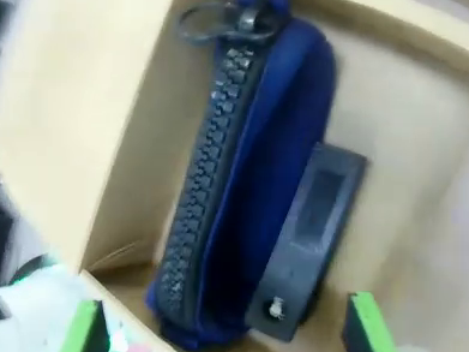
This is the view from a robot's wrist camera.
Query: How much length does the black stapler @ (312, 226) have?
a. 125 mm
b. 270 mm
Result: a. 125 mm
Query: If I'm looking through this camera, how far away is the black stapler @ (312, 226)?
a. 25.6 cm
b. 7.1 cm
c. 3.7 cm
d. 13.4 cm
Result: a. 25.6 cm
